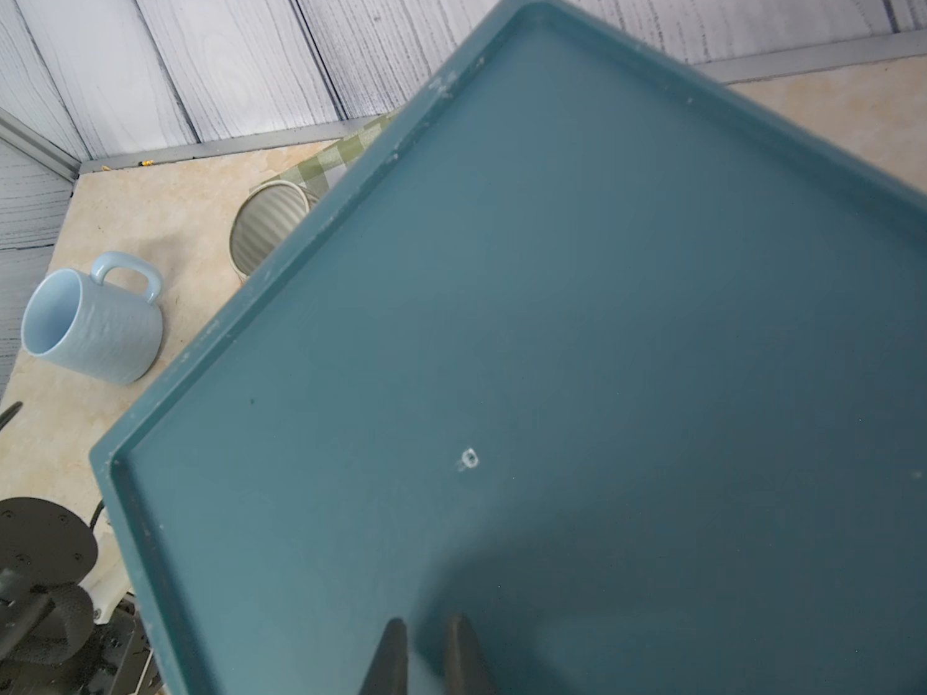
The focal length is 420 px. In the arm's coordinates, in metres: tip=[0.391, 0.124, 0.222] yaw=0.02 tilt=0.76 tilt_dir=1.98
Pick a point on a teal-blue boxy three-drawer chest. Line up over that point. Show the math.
Teal-blue boxy three-drawer chest: pixel (648, 301)
Where the gripper would land: (436, 622)
Gap right in the image ≈ 0.051 m
Gap up in the image ≈ 0.071 m
Image right, in the arm's axes = (cos(yaw), sin(yaw)) = (cos(0.02), sin(0.02)) = (1.000, 0.020)
Image up, in the arm's axes = (-sin(yaw), cos(yaw)) = (-0.020, 1.000)
Move = gap right × image right + gap up × image up = 0.051 × (1.000, 0.020) + 0.071 × (-0.020, 1.000) = (0.050, 0.072) m
Goal = tip + move = (0.391, 0.124) + (0.050, 0.072) = (0.441, 0.196) m
Length of the move = √(0.050² + 0.072²) = 0.088 m
Lined up before the move (within 0.02 m)? 0.088 ≥ 0.02, so no
